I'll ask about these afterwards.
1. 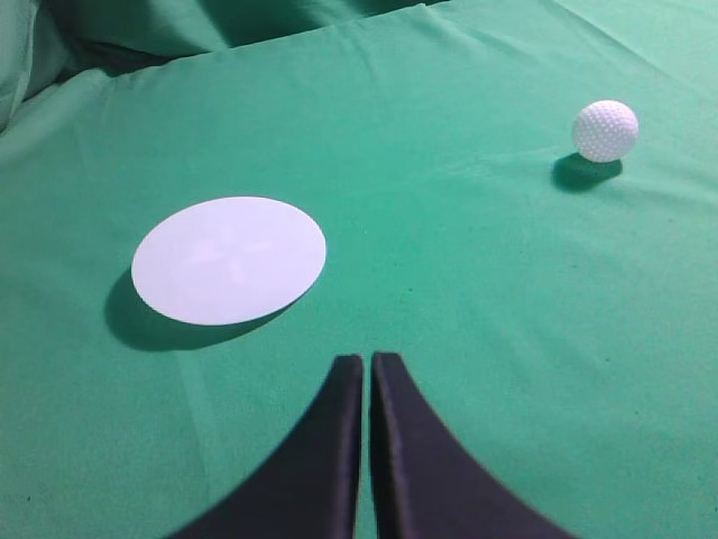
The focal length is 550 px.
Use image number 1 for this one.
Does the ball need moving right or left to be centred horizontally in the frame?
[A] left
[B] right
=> A
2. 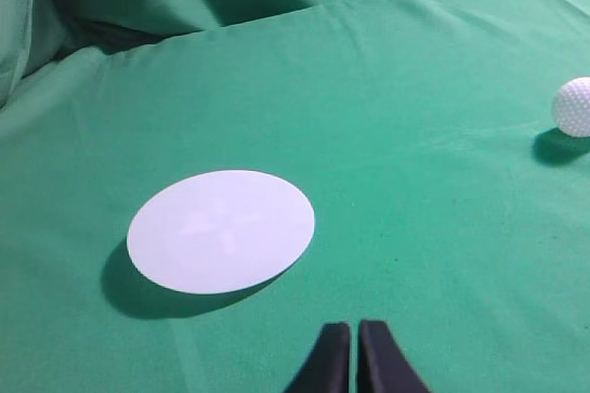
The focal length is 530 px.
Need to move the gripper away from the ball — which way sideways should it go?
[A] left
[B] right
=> A
